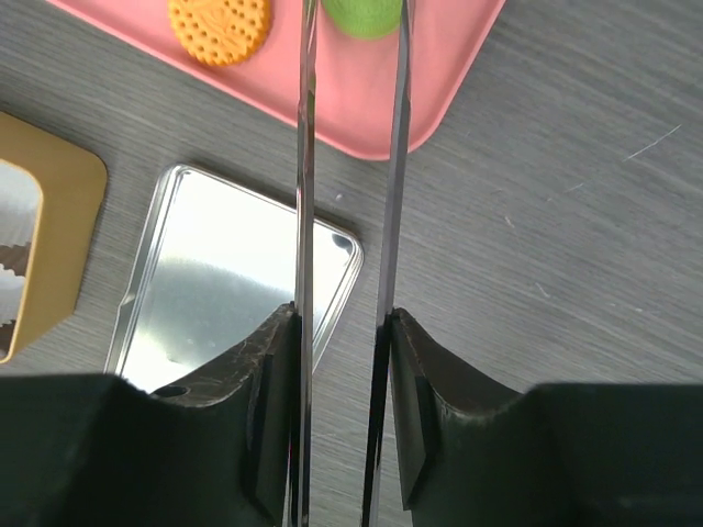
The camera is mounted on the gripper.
> The orange cookie at (220, 27): more than 30 cm from the lens or not? (yes/no)
No
> If I'm looking through this camera, how far away is the surface at (388, 334)?
14.1 cm
> how far away is the surface at (76, 124) from the camera in this shot
23.1 cm
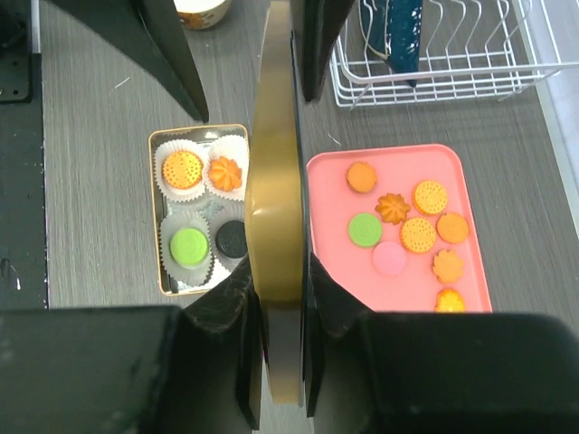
> The gold lid at (276, 181): more than 6 cm from the lens or not? (yes/no)
Yes
> If I'm looking through this camera, how far away is the surface at (317, 134)?
48.4 cm
> how far away is the surface at (261, 267) from the camera in this shot
9.0 cm
